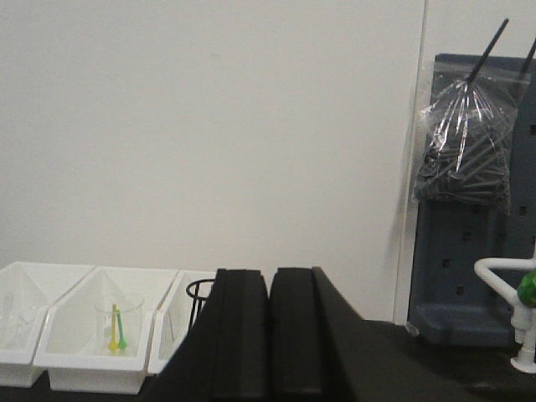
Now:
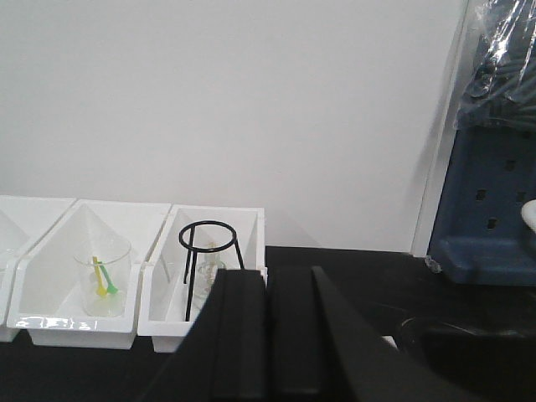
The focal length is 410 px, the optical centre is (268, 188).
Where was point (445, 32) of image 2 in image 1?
[399, 131]
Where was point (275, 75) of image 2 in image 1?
[268, 163]
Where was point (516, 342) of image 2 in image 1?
[488, 391]
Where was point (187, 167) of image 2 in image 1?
[192, 240]
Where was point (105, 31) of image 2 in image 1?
[135, 130]
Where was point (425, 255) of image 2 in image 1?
[405, 323]
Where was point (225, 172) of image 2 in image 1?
[226, 244]
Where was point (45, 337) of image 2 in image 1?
[64, 381]
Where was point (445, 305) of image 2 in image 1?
[424, 361]
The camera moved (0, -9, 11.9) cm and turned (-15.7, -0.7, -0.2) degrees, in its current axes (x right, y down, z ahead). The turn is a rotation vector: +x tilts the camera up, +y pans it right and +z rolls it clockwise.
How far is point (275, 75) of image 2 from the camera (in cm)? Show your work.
Match in image 1: (268, 163)
Lens distortion: small
Without the rotation = (268, 163) rotated by (15.7, 0.7, 0.2) degrees = (273, 45)
Shift in y = 45 − 75 = -30 px
Pixels from centre = 45 − 188 = -143 px
Depth = (focal length × move down − pixels from centre × move ahead) ÷ shift = (410 × (-9) − (-143) × 11.9) ÷ (-30) = (-3690 − (-1701.7)) ÷ (-30) = -1988.3 ÷ (-30) = 66.3 cm
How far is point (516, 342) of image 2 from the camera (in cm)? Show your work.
Match in image 1: (488, 391)
Lens distortion: small
Without the rotation = (488, 391) rotated by (15.7, 0.7, 0.2) degrees = (474, 267)
Shift in y = 267 − 342 = -75 px
Pixels from centre = 267 − 188 = 79 px
Depth = (focal length × move down − pixels from centre × move ahead) ÷ shift = (410 × (-9) − 79 × 11.9) ÷ (-75) = (-3690 − 940.1) ÷ (-75) = -4630.1 ÷ (-75) = 61.7 cm
